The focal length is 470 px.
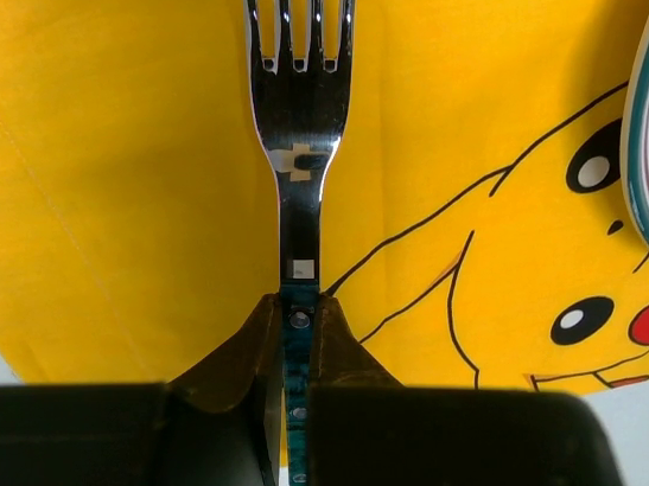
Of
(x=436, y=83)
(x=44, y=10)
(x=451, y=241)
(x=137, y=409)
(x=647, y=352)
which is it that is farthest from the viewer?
(x=647, y=352)

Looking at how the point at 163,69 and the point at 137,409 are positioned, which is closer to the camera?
the point at 137,409

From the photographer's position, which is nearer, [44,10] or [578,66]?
[44,10]

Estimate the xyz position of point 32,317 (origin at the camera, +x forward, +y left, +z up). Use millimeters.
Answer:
(150, 96, -24)

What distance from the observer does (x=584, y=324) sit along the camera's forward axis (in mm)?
209

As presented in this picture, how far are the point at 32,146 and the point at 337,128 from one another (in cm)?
7.8

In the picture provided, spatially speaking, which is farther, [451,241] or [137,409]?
[451,241]

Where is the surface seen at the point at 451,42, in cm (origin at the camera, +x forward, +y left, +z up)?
(12.3, -3.3, 5.3)

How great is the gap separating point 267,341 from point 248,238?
5.4 cm

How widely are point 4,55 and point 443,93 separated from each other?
10.9 cm

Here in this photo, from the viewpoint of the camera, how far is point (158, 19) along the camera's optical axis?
10.7 centimetres

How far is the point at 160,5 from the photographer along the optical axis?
0.106 meters

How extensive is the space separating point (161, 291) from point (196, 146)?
53 millimetres

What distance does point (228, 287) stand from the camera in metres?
0.158

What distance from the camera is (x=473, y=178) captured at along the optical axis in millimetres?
150

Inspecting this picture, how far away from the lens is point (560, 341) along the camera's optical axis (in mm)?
213

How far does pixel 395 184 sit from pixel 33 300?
4.75 inches

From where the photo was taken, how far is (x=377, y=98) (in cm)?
12.9

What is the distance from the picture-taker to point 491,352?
209 millimetres

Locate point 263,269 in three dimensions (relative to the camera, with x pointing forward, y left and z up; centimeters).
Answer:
(15.6, 2.0, -0.9)

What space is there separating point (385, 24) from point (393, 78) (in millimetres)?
14

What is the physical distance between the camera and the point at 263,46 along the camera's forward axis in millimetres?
108

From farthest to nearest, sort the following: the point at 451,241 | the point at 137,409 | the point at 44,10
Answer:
the point at 451,241, the point at 44,10, the point at 137,409
